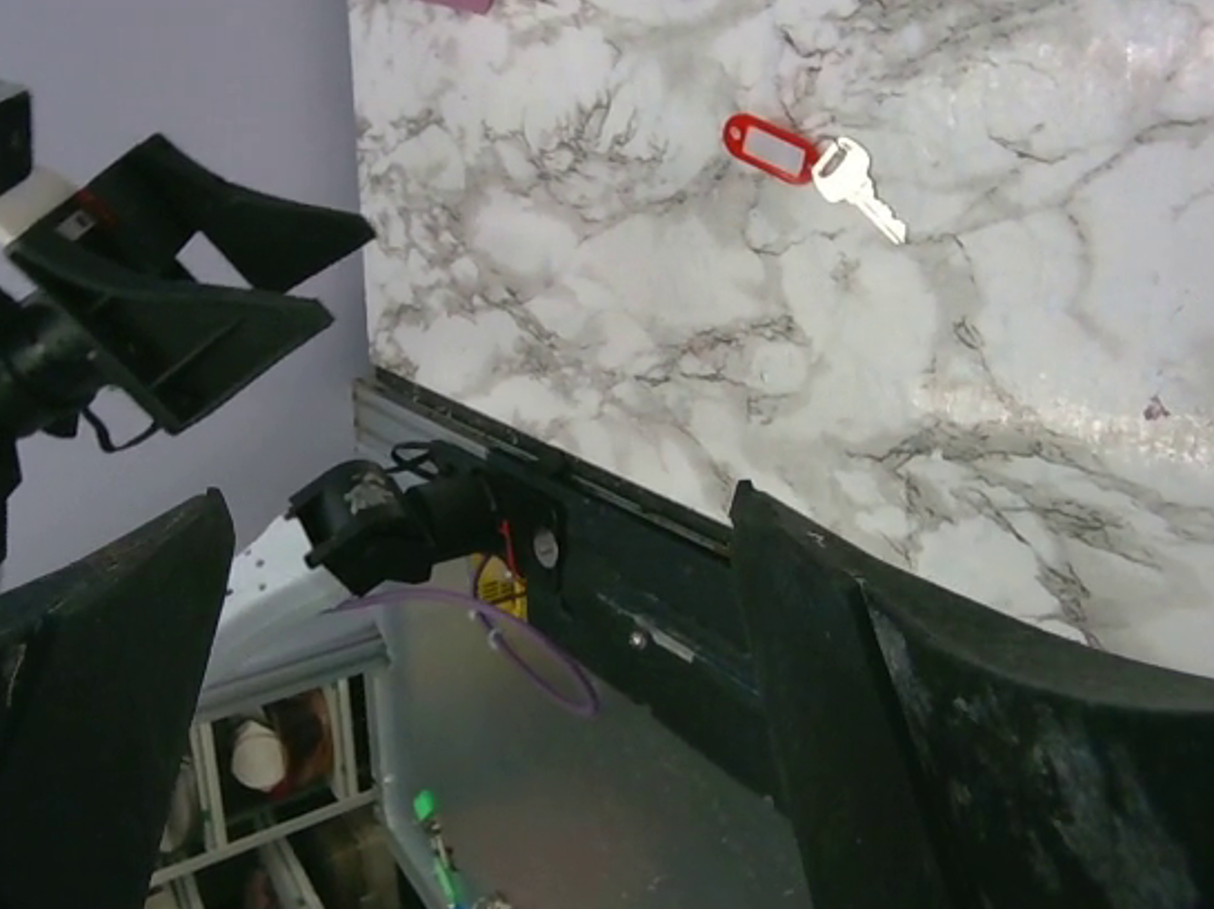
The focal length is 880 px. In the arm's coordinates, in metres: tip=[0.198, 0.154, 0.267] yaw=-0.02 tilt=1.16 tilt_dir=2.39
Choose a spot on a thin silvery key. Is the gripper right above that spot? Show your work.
Thin silvery key: at (843, 170)
Spot straight below the gripper: (1186, 356)
Error right in the image ≈ -0.134 m
Error up in the image ≈ 0.061 m
Image right, in the arm's axes = (cos(yaw), sin(yaw)) = (cos(-0.02), sin(-0.02)) = (1.000, -0.020)
Image up, in the arm's axes = (-sin(yaw), cos(yaw)) = (0.020, 1.000)
Move = error right · image right + error up · image up = -0.134 · (1.000, -0.020) + 0.061 · (0.020, 1.000) = (-0.133, 0.064) m
Goal = tip + move = (0.198, 0.154) + (-0.133, 0.064) = (0.065, 0.218) m
Length of the move = √((-0.133)² + 0.064²) = 0.148 m
Lined up (within 0.02 m)? 0.148 ≥ 0.02, so no
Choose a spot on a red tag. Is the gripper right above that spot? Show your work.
Red tag: at (759, 143)
Spot straight below the gripper: (1186, 356)
Error right in the image ≈ -0.177 m
Error up in the image ≈ 0.074 m
Image right, in the arm's axes = (cos(yaw), sin(yaw)) = (cos(-0.02), sin(-0.02)) = (1.000, -0.020)
Image up, in the arm's axes = (-sin(yaw), cos(yaw)) = (0.020, 1.000)
Move = error right · image right + error up · image up = -0.177 · (1.000, -0.020) + 0.074 · (0.020, 1.000) = (-0.176, 0.078) m
Goal = tip + move = (0.198, 0.154) + (-0.176, 0.078) = (0.022, 0.232) m
Length of the move = √((-0.176)² + 0.078²) = 0.193 m
Lined up (within 0.02 m)? 0.193 ≥ 0.02, so no
